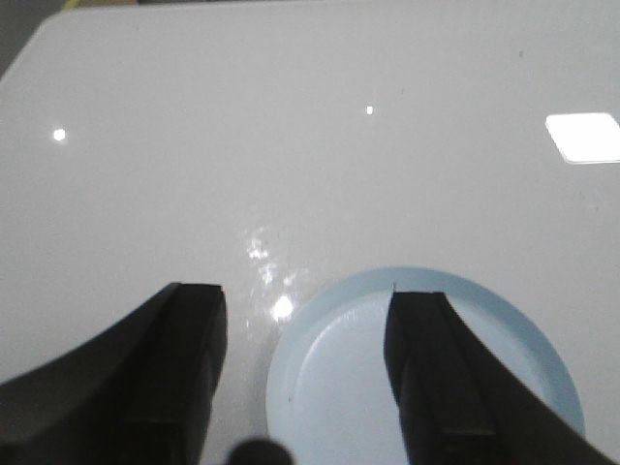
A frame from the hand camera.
distance from camera to the spot at (x=559, y=246)	0.377 m.
the spot at (x=358, y=266) depth estimate	0.369 m.
larger camera distance the spot at (x=187, y=104) or the spot at (x=139, y=171)	The spot at (x=187, y=104).
the spot at (x=559, y=246) to the spot at (x=358, y=266) straight line	0.159 m.
camera depth of the spot at (x=572, y=448)	0.067 m.
distance between the spot at (x=572, y=448) and the spot at (x=212, y=296)	0.073 m.
depth to the spot at (x=512, y=177)	0.428 m.
